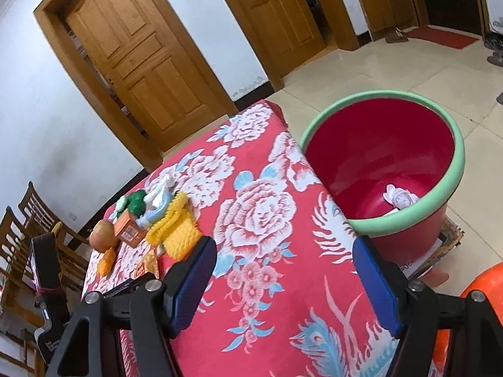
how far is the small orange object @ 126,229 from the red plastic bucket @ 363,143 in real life Approximately 45.5 centimetres
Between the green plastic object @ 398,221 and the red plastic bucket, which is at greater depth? The red plastic bucket
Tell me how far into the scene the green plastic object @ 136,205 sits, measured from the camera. Approximately 40.3 centimetres
